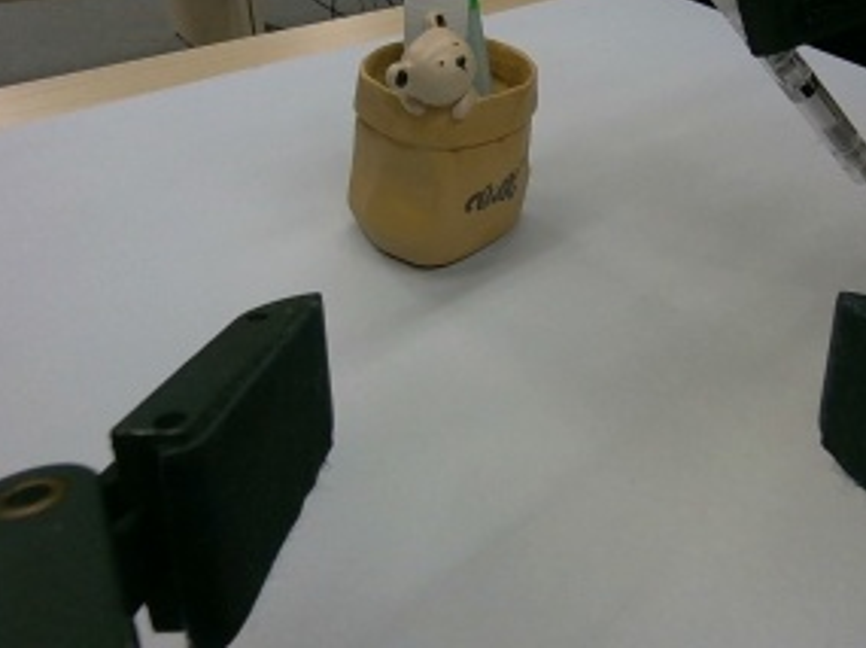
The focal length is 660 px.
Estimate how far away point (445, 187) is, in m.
0.270
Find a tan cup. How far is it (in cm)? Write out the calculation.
Location: (439, 168)
Edges: (355, 147), (525, 158)
Span in the image = sqrt((525 - 355)**2 + (158 - 147)**2) = 170 px
Real span ~ 7.3 cm
Distance = focal length * real span / span in the image = 660 * 7.3 / 170 = 28.3 cm
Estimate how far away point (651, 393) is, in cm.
25.5
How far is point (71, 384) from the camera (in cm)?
23.1
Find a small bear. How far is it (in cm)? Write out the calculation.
Location: (433, 71)
Edges: (407, 49), (473, 99)
Span in the image = sqrt((473 - 407)**2 + (99 - 49)**2) = 83 px
Real span ~ 3.0 cm
Distance = focal length * real span / span in the image = 660 * 3.0 / 83 = 23.9 cm
